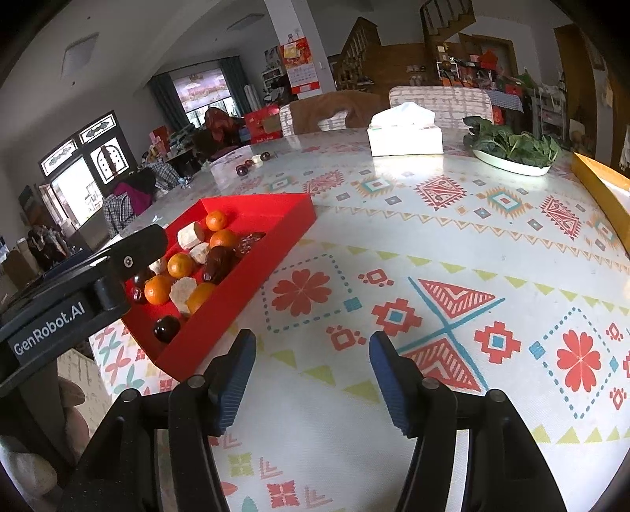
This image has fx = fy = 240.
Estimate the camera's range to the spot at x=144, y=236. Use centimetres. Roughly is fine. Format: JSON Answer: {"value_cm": 10}
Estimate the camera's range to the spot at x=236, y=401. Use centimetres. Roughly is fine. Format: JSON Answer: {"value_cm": 8}
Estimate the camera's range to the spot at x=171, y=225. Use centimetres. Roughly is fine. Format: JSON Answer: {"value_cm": 34}
